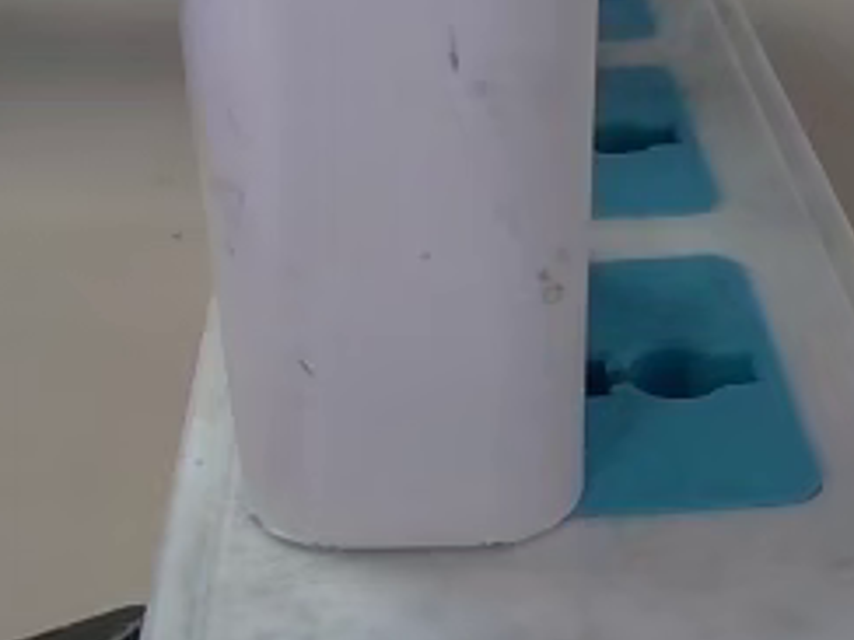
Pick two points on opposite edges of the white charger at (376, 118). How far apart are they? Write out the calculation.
True size ≈ 2.2 cm
Opposite edges: (194, 118), (593, 118)
Apparent size = 593 - 194 = 399 px
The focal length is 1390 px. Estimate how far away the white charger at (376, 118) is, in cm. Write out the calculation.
Distance = focal length * true size / apparent size = 1390 * 2.2 / 399 = 7.7 cm
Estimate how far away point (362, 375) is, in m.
0.080
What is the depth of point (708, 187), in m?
0.123
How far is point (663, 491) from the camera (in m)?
0.090
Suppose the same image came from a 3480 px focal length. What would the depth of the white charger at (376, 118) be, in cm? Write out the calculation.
Distance = focal length * true size / apparent size = 3480 * 2.2 / 399 = 19.2 cm
